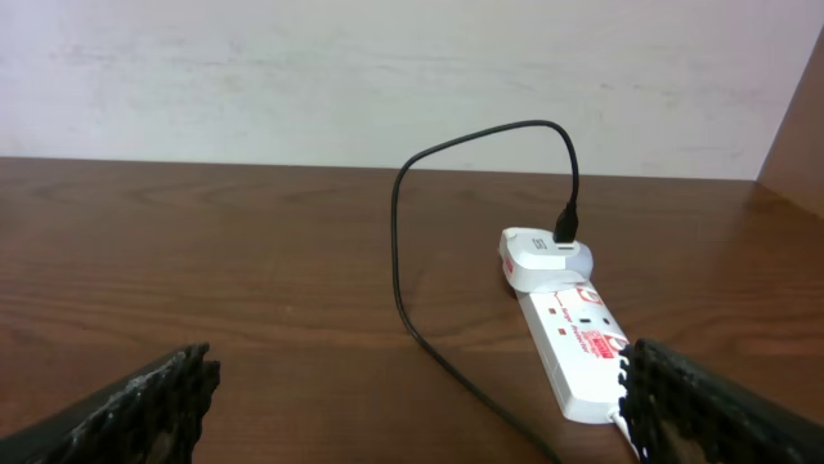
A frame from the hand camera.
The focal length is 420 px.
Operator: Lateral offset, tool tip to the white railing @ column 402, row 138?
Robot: The camera can't see the white railing from here.
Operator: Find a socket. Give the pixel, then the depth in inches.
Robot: column 580, row 342, 11.4 in
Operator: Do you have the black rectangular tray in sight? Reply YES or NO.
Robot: NO
